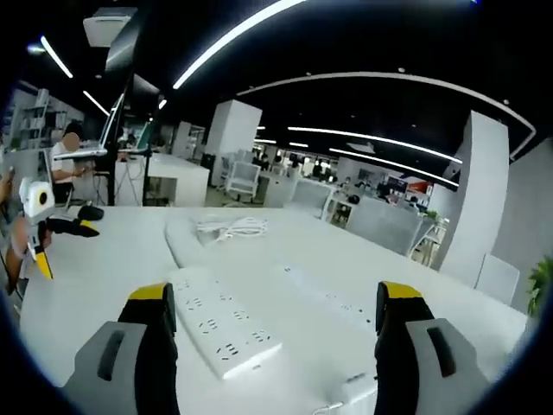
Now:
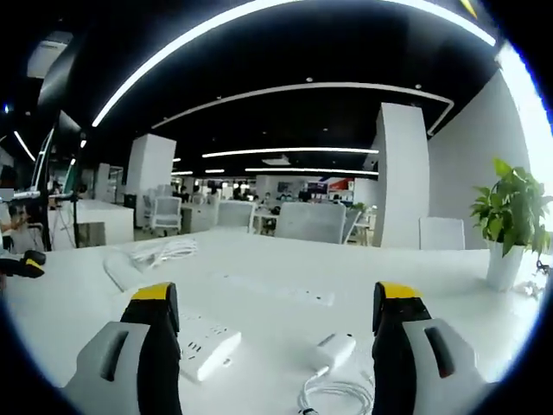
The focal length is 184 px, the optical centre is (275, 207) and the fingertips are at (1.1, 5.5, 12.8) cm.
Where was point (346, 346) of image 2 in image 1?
[367, 390]
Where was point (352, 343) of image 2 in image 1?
[373, 388]
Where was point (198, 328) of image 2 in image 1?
[241, 329]
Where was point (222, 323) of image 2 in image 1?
[266, 329]
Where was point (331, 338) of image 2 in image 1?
[359, 377]
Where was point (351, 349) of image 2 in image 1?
[369, 393]
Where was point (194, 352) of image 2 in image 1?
[230, 354]
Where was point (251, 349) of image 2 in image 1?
[285, 362]
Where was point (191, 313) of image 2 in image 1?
[239, 308]
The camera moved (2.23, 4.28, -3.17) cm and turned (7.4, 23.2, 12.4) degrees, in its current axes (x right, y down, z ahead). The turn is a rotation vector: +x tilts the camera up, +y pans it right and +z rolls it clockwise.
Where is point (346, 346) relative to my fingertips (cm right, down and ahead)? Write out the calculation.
Same point in image 1: (367, 390)
Lens distortion: too large to triangulate
Depth ≈ 15.5 cm
Right of the camera ≈ 8.3 cm
Down from the camera ≈ 16.2 cm
Offset = (right, down, depth) - fingertips = (8.3, 16.2, 15.5) - (1.1, 5.5, 12.8) = (7.2, 10.7, 2.7) cm
Would closing now pinch that exact spot? no
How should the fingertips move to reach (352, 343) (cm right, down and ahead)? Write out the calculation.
Same point in image 1: (373, 388)
Lens distortion: too large to triangulate
Depth ≈ 16.0 cm
Right of the camera ≈ 9.2 cm
Down from the camera ≈ 16.4 cm
Offset = (right, down, depth) - fingertips = (9.2, 16.4, 16.0) - (1.1, 5.5, 12.8) = (8.1, 10.9, 3.2) cm
Would closing now pinch that exact spot? no
